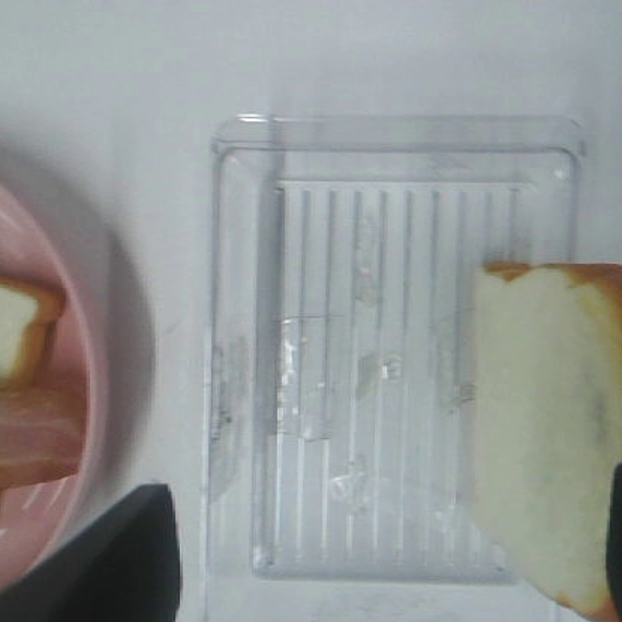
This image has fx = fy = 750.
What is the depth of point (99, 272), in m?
0.324
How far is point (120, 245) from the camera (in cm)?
32.3
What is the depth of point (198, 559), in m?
0.332
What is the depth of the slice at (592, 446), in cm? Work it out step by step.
True span ≈ 9.9 cm
Opposite edges: (590, 619), (595, 264)
Span in pixels = √((595 - 590)² + (619 - 264)²) = 355 px
Depth = focal length × true span / span in pixels = 750 × 9.9 / 355 = 20.9 cm
